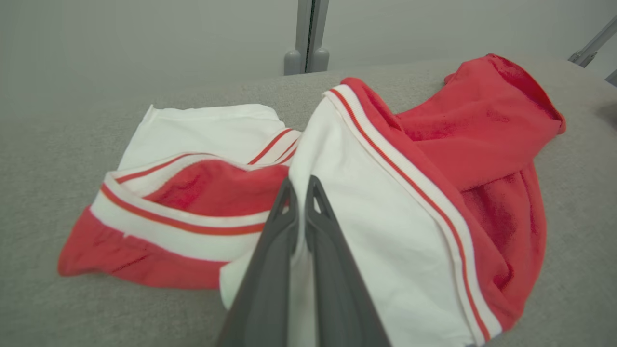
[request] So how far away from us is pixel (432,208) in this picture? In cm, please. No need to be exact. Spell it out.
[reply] twelve centimetres
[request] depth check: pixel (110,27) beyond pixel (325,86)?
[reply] yep
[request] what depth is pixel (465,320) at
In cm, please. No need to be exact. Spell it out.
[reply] eleven centimetres
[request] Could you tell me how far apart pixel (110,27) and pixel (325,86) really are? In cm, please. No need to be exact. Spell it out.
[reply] forty-three centimetres
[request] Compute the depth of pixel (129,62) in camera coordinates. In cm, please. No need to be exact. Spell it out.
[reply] forty-six centimetres
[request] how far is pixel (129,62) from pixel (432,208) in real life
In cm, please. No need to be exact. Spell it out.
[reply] fifty-eight centimetres
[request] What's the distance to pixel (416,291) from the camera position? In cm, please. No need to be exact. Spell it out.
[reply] eleven centimetres
